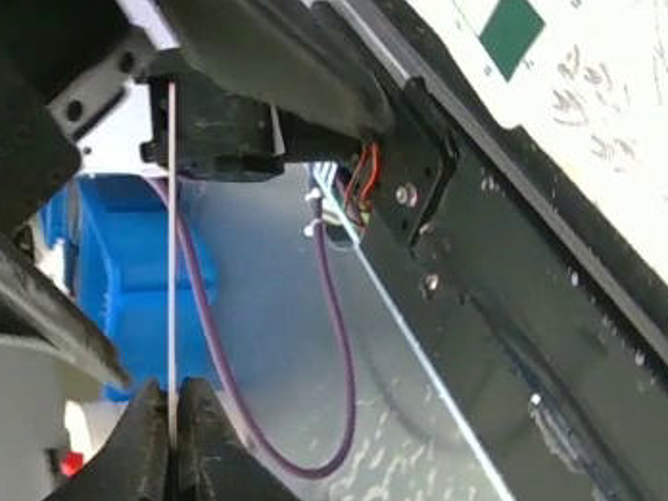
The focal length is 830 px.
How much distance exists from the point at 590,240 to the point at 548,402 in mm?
85

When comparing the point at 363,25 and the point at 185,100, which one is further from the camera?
the point at 363,25

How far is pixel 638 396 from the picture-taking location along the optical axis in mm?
390

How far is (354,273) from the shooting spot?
607 millimetres

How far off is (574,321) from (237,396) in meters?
0.474

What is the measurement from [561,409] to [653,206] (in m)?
0.113

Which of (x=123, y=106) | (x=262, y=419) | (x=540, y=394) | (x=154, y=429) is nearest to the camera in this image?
(x=154, y=429)

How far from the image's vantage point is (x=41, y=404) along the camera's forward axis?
8.239ft

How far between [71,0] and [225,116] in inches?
10.31

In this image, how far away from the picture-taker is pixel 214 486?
0.291ft

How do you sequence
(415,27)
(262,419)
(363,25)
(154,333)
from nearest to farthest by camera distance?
1. (415,27)
2. (363,25)
3. (262,419)
4. (154,333)

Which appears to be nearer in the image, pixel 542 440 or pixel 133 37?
pixel 133 37

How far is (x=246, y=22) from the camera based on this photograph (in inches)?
6.71

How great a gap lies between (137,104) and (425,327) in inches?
8.71

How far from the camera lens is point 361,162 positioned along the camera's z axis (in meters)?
0.562

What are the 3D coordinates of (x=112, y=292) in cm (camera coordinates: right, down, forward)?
(-21.9, 4.1, 79.3)

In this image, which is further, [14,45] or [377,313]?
[377,313]

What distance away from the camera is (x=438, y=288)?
512 millimetres

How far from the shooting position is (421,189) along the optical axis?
516mm

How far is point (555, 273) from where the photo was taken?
16.90 inches

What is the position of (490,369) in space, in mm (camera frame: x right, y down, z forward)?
(82, 65, 473)

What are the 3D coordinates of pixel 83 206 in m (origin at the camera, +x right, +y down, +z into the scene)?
(-0.282, -0.050, 0.905)
